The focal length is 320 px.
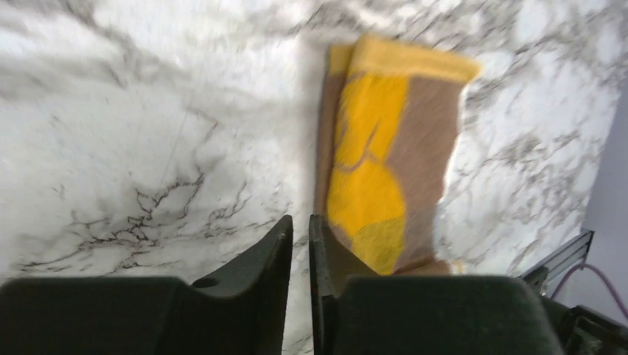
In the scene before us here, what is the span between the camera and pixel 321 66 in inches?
7.19

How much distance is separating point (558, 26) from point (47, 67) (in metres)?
0.440

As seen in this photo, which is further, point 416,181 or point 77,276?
point 416,181

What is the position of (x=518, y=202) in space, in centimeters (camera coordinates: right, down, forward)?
(25.6, 2.6, 40.4)

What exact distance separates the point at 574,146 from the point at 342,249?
538 mm

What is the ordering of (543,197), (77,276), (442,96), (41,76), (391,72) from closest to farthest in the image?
(41,76)
(77,276)
(391,72)
(442,96)
(543,197)

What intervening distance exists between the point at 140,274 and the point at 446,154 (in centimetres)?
22.3

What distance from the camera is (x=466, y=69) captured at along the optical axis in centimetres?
25.0

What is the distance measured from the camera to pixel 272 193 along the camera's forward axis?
0.185m

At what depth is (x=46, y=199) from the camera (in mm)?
124

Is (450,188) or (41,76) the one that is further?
(450,188)

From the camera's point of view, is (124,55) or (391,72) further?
(391,72)

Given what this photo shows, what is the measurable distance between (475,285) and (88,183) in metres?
0.148

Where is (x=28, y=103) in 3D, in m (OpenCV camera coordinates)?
(-0.104, -0.028, 0.115)

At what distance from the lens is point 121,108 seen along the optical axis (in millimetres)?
132

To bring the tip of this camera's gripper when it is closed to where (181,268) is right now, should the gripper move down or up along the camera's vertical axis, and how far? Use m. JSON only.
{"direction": "down", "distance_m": 0.026}

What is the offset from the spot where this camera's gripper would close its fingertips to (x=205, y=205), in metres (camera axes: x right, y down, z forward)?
(-0.050, -0.006, 0.014)

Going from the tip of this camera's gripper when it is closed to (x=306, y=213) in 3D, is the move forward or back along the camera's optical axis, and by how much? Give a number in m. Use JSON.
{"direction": "forward", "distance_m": 0.055}

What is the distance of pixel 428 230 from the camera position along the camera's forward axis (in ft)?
0.889

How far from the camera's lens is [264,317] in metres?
0.072

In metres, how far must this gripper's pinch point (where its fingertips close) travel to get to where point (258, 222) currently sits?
0.045

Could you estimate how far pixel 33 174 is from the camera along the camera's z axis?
120mm

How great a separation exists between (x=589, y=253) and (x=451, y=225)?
56.1 cm

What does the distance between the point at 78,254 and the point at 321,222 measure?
10.5 centimetres

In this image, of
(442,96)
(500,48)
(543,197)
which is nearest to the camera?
(442,96)

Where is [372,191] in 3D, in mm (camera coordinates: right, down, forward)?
(37, 7, 218)

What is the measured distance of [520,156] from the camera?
1.219 feet
